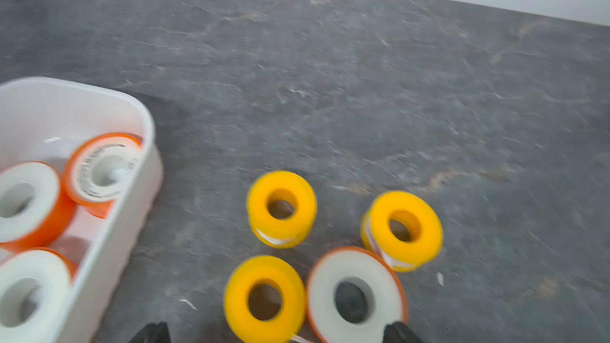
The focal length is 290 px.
Suppose you drive the end effector forward by 0.055 metres. Would you still come up short of the box at pixel (136, 181)? Answer yes or no. Yes.
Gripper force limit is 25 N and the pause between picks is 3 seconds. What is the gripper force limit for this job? The gripper force limit is 25 N.
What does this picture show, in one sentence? Several small rolls, some with yellow spools and others white and orange, are on a dark marbled surface, with some of them inside a white container on the left.
Gripper needs to go left or right to reach the box at pixel (136, 181)? Left.
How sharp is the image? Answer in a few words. Slightly soft and blurry
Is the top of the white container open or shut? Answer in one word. Open
